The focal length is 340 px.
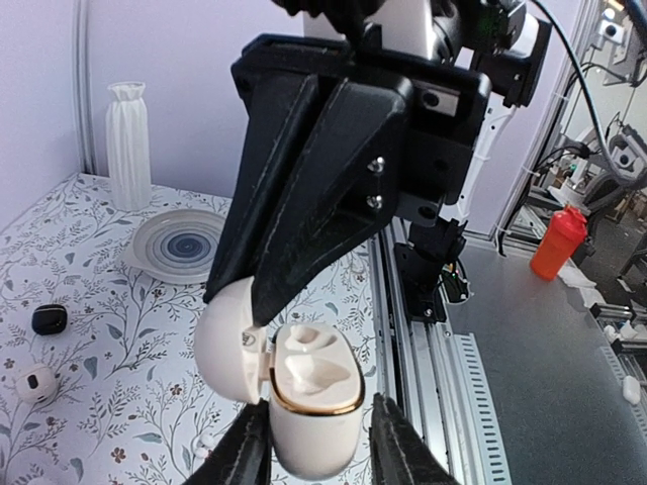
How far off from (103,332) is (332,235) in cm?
40.4

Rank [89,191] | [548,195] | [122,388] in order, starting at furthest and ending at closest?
[548,195], [89,191], [122,388]

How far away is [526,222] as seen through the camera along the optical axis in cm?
91.2

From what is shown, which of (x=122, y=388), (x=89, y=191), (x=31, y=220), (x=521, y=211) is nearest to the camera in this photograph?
(x=122, y=388)

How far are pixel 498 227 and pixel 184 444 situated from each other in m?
0.767

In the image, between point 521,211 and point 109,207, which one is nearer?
point 109,207

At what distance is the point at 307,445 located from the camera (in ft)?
0.229

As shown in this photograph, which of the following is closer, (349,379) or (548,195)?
(349,379)

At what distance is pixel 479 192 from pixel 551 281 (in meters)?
0.276

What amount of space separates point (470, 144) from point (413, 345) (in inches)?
16.40

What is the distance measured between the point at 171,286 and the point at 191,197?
260 mm

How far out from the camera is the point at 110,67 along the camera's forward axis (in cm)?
59.7

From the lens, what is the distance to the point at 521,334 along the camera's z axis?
520mm

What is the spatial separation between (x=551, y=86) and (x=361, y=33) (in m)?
0.697

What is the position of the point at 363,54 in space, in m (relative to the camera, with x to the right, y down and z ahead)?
(0.015, -0.065, 0.111)

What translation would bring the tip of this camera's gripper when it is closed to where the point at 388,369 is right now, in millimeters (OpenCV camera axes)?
(91, 125, 339)

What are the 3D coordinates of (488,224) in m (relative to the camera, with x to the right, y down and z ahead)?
(0.404, -0.030, 0.759)

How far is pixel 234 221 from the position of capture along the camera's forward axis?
0.101m

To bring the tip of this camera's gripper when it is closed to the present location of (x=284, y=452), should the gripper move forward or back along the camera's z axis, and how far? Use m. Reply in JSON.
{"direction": "back", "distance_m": 0.021}

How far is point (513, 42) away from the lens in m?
0.185

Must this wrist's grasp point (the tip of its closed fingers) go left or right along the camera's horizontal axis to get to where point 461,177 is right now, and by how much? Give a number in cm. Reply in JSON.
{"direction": "right", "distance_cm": 5.6}

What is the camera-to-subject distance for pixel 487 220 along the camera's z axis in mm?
753

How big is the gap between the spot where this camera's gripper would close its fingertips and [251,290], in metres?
0.042

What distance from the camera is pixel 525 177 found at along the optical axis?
66.8cm

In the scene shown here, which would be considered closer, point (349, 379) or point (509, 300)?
point (349, 379)

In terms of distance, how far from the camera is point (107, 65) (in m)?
0.594

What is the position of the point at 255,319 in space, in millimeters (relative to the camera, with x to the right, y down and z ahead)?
(-19, 24, 97)
